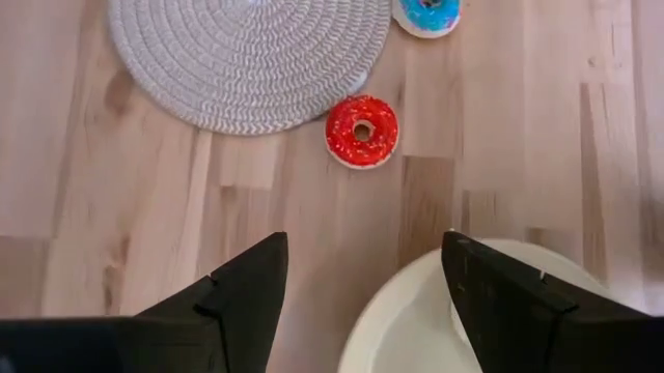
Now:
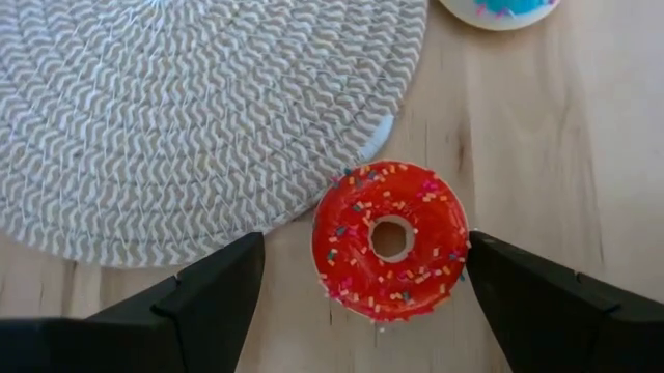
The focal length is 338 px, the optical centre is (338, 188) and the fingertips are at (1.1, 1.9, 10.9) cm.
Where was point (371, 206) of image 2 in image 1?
[356, 112]
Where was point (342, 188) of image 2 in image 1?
[344, 102]
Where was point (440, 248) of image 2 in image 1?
[383, 136]
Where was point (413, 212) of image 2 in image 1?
[374, 119]
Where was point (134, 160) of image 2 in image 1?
[236, 80]
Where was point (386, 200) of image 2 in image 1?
[363, 111]
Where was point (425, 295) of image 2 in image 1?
[373, 155]
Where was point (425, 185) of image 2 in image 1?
[382, 108]
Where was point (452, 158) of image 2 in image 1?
[394, 99]
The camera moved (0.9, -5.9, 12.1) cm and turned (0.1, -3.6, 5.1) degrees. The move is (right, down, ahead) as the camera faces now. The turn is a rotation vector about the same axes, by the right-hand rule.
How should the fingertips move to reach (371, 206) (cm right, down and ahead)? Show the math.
Same point in image 1: (356, 112)
Lens distortion: small
Corrected for the turn = (356, 112) rotated by (-0.1, 3.6, -5.1) degrees = (371, 110)
Disparity in y = 110 − 206 = -96 px
Pixels from centre = 110 − 188 = -78 px
Depth = (focal length × move down − pixels from centre × move ahead) / disparity = (338 × (-5.9) − (-78) × 12.1) / (-96) = (-1994.2 − (-943.8)) / (-96) = -1050.4 / (-96) = 10.9 cm
Right of the camera = (x − centre x) × depth / focal length = (371 − 338) × 10.9 / 338 = 1.1 cm
Down from the camera = (y − centre y) × depth / focal length = (206 − 188) × 10.9 / 338 = 0.6 cm
Offset = (right, down, depth) − fingertips = (1.1, 0.6, 10.9) − (1.1, 1.9, 10.9) = (0.0, -1.3, 0.0) cm
Would the fingertips close on that exact spot? maybe
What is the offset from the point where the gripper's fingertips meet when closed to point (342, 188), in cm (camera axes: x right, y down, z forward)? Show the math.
Same point in image 1: (344, 102)
Lens distortion: small
Corrected for the turn = (344, 102) rotated by (-0.1, 3.6, -5.1) degrees = (358, 101)
Disparity in y = 101 − 188 = -87 px
Pixels from centre = 101 − 188 = -87 px
Depth = (focal length × move down − pixels from centre × move ahead) / disparity = (338 × (-5.9) − (-87) × 12.1) / (-87) = (-1994.2 − (-1052.7)) / (-87) = -941.5 / (-87) = 10.8 cm
Right of the camera = (x − centre x) × depth / focal length = (342 − 338) × 10.8 / 338 = 0.1 cm
Down from the camera = (y − centre y) × depth / focal length = (188 − 188) × 10.8 / 338 = 0.0 cm
Offset = (right, down, depth) − fingertips = (0.1, 0.0, 10.8) − (1.1, 1.9, 10.9) = (-1.0, -1.9, -0.1) cm
Would the fingertips close on that exact spot? maybe
